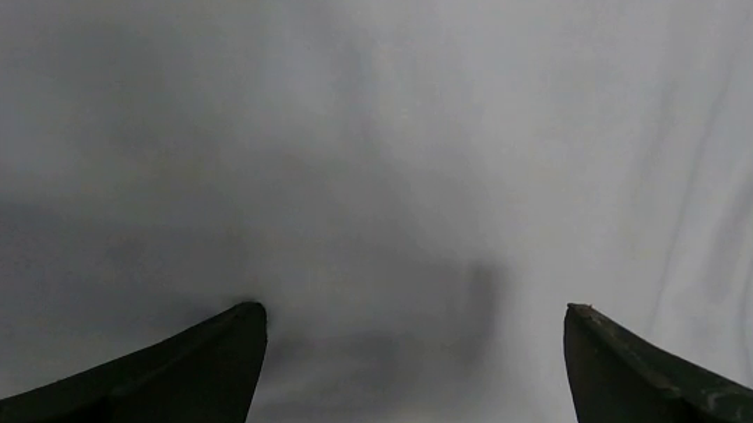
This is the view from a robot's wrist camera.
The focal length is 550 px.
Is the white cloth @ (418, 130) at a distance of less than 9 centimetres from the tips of the gripper fingers? Write 1 for yes and 0 for no. 1
